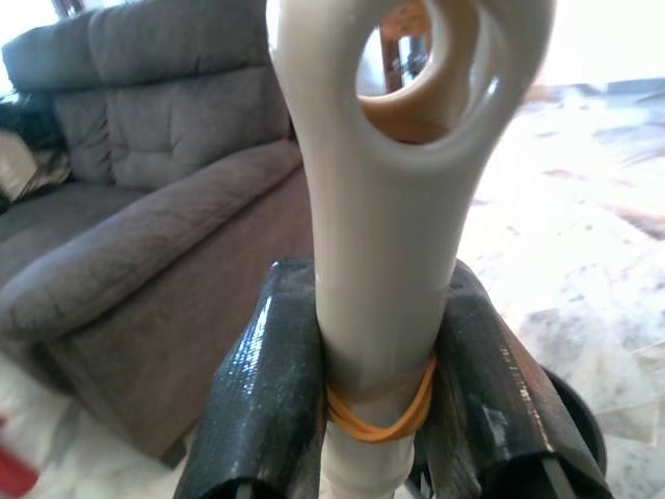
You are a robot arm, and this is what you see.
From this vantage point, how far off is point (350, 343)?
The z-distance from the camera to point (350, 343) is 0.063 metres.

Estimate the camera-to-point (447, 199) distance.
In camera coordinates, point (447, 199) has a depth of 0.073 metres.

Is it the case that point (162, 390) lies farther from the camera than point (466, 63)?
yes

